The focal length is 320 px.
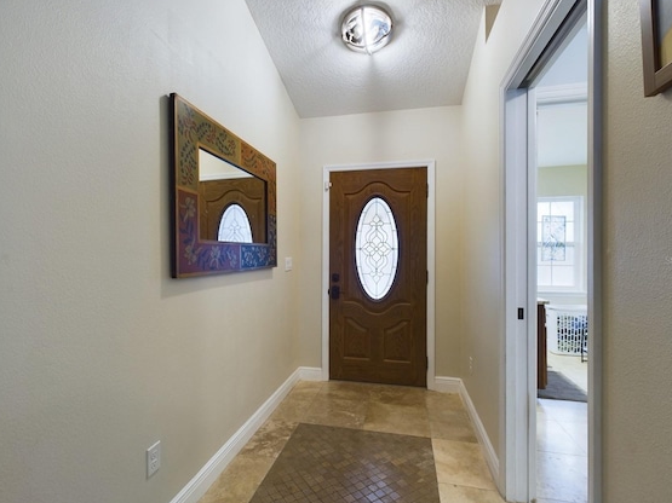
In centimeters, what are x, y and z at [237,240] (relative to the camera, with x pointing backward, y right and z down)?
(-201, -62, -7)

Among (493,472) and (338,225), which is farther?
(338,225)

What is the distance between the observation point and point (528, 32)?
4.57 ft

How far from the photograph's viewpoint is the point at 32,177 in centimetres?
87

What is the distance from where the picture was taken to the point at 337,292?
3159 millimetres

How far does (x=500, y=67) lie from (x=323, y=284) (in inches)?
84.9

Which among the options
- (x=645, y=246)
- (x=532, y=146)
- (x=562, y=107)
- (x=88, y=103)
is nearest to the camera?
(x=645, y=246)

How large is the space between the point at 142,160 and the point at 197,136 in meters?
0.39

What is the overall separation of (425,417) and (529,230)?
63.0 inches

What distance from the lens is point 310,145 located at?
3.26 m

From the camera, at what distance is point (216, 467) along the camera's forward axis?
1.70 meters

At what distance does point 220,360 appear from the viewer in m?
1.81

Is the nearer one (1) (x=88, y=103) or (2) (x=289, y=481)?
(1) (x=88, y=103)

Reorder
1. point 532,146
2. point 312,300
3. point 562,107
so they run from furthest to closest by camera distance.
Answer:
point 312,300 > point 562,107 > point 532,146

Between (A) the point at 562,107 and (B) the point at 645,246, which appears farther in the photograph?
(A) the point at 562,107

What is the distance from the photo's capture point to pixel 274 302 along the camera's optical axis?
2628 millimetres

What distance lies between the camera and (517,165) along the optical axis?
1.66 metres

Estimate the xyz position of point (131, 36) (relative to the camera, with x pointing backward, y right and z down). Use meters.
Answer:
(-1.22, -0.78, -0.81)

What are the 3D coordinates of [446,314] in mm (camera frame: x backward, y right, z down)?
(-3000, 1000, 587)

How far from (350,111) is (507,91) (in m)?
1.73

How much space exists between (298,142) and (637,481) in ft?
10.3

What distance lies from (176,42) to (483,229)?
1.97m

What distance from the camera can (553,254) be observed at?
4.69 m
